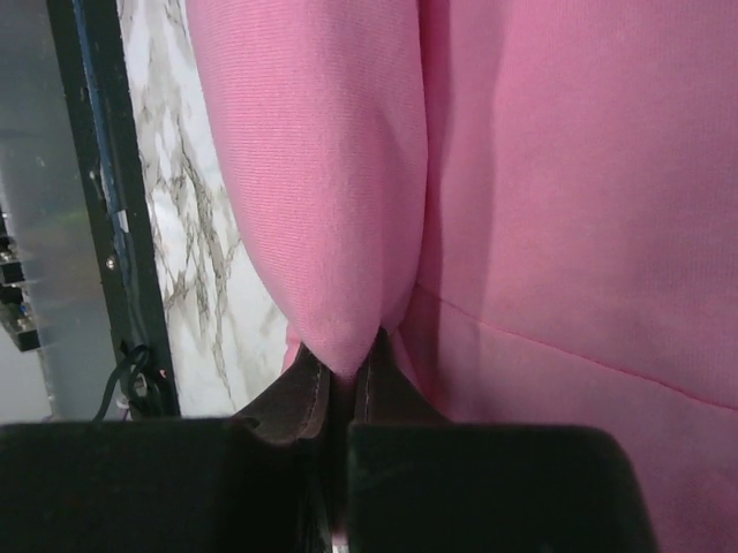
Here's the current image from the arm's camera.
Who's closer to the camera, point (x=358, y=335) or point (x=135, y=502)?
Answer:
Between point (x=358, y=335) and point (x=135, y=502), the lens is nearest to point (x=135, y=502).
Who's closer to the camera, point (x=324, y=245) or point (x=136, y=156)?
Answer:
Between point (x=324, y=245) and point (x=136, y=156), the lens is nearest to point (x=324, y=245).
Who's closer to the camera, point (x=717, y=280) or point (x=422, y=63)?
Answer:
Between point (x=717, y=280) and point (x=422, y=63), the lens is nearest to point (x=717, y=280).
What's the distance to point (x=381, y=97) from the camera position, in cm? Roughly is fine.
Answer:
The z-distance from the camera to point (x=381, y=97) is 10 cm.
How distant is point (x=717, y=280) from point (x=324, y=245), in cm? Roughly is fine.
Answer:
distance from point (x=324, y=245) to point (x=717, y=280) is roughly 8 cm
Calculate the distance from point (x=358, y=335) to point (x=381, y=97). I need it in cm. Roughly is fine.
Answer:
The estimated distance from point (x=381, y=97) to point (x=358, y=335) is 6 cm.
